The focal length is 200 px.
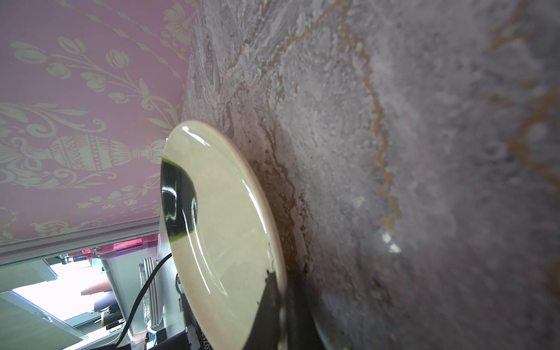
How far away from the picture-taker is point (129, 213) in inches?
19.20

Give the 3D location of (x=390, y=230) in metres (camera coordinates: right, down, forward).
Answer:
(0.033, 0.017, 0.060)

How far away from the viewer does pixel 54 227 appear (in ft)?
1.359

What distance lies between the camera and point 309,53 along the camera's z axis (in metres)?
0.081

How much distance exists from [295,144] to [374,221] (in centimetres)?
4.5

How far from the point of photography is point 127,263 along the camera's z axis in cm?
80.1

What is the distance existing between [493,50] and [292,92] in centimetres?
6.3

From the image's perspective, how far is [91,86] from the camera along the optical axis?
25.8 cm

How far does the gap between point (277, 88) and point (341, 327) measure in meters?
0.102

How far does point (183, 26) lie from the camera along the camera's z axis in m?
0.254

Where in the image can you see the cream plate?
[218,227]

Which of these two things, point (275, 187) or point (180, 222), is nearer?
point (275, 187)

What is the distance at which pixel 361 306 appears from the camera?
0.070m

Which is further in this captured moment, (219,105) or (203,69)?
(203,69)

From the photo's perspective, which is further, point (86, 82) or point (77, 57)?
point (86, 82)

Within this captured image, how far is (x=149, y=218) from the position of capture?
537mm

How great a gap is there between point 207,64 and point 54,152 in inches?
12.37

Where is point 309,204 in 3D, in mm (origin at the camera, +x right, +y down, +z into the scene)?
(12, 14, 87)
